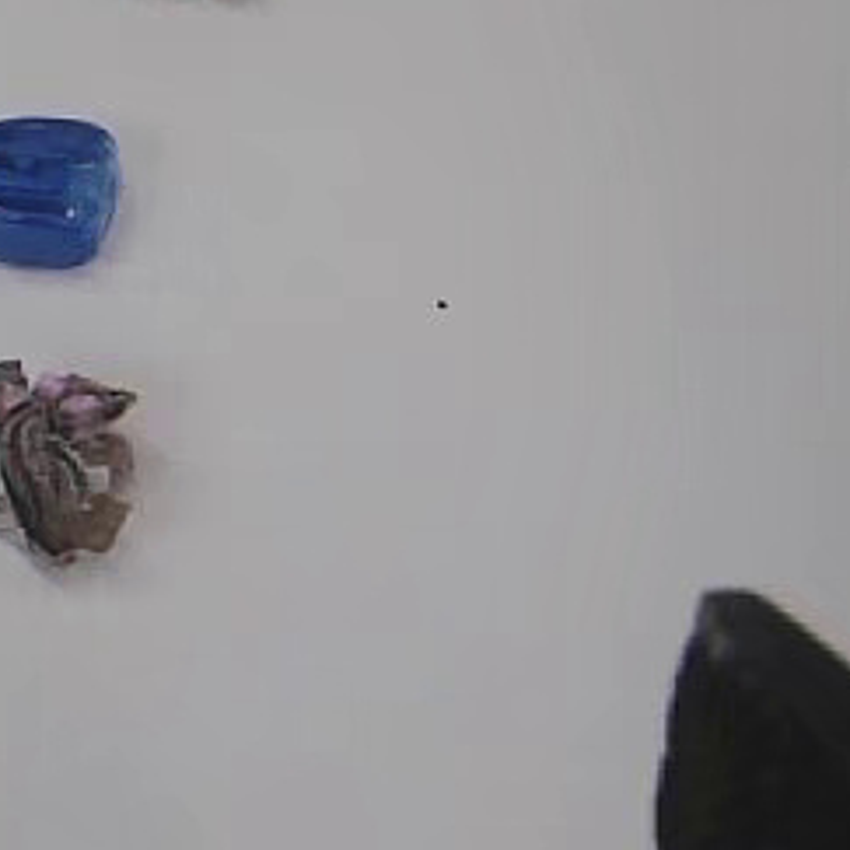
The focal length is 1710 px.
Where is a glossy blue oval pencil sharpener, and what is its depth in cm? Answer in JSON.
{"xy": [33, 180], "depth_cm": 41.9}
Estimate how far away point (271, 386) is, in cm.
40.3
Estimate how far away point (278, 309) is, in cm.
41.6
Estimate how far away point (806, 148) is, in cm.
44.9
